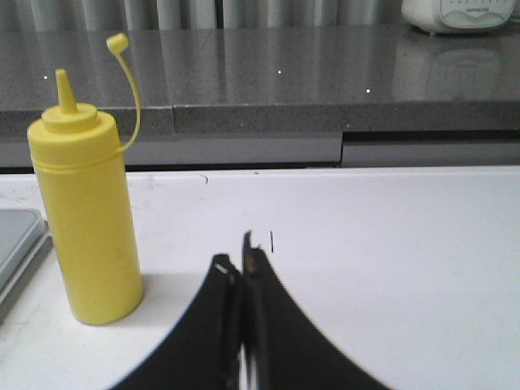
What's the z-distance of the bottle near <77, 149> from the camera? Answer: Roughly 30.3 cm
Horizontal alignment with the bottle near <77, 149> requires moving which way, left or right? Answer: Left
